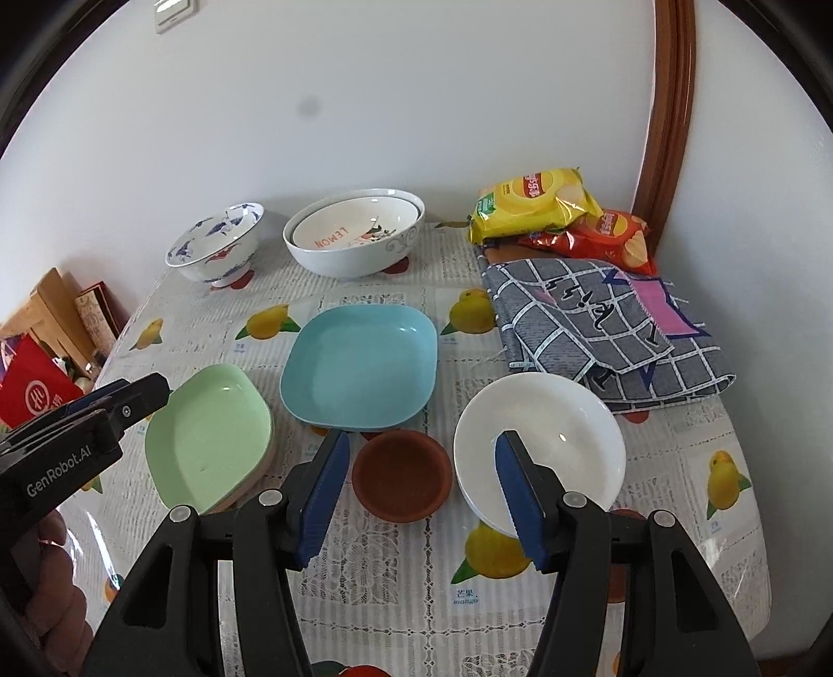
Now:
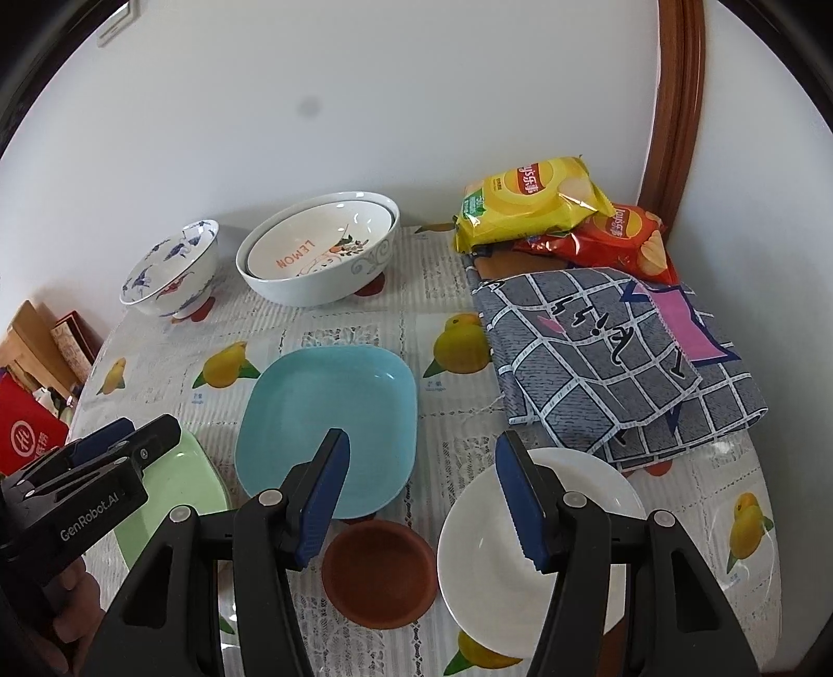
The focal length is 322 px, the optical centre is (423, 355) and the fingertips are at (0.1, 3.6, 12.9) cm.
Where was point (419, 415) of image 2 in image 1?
[437, 359]
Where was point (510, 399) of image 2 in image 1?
[510, 350]
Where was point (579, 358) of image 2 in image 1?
[566, 320]
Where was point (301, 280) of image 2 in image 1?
[340, 253]
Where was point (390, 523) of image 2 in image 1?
[410, 431]
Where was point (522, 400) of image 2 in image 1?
[519, 348]
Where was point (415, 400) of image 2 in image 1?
[435, 347]
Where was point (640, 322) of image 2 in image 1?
[619, 300]
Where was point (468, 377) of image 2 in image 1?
[477, 336]
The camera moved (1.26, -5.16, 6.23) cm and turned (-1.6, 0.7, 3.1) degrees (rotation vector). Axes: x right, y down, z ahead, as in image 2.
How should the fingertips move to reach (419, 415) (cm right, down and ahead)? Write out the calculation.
Match in image 1: (437, 359)
Lens distortion: small
Without the rotation = (437, 359) rotated by (1.6, -0.7, -3.1) degrees = (433, 349)
Shift in y = 349 − 415 = -66 px
Pixels from centre = 349 − 355 = -6 px
Depth = (focal length × move down − pixels from centre × move ahead) ÷ shift = (322 × (-5.16) − (-6) × 6.23) ÷ (-66) = (-1661.52 − (-37.38)) ÷ (-66) = -1624.14 ÷ (-66) = 24.6 cm
Right of the camera = (x − centre x) × depth ÷ focal length = (419 − 423) × 24.6 ÷ 322 = -0.3 cm
Down from the camera = (y − centre y) × depth ÷ focal length = (415 − 355) × 24.6 ÷ 322 = 4.6 cm
Offset = (right, down, depth) − fingertips = (-0.3, 4.6, 24.6) − (0.1, 3.6, 12.9) = (-0.4, 1.0, 11.7) cm
Between the fingers? no
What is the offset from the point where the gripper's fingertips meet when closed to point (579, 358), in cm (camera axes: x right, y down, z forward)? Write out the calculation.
Match in image 1: (566, 320)
Lens distortion: too large to triangulate
Estimated depth ≈ 22.4 cm
Right of the camera ≈ 11.9 cm
Down from the camera ≈ 0.2 cm
Offset = (right, down, depth) − fingertips = (11.9, 0.2, 22.4) − (0.1, 3.6, 12.9) = (11.8, -3.4, 9.5) cm
Between the fingers? no
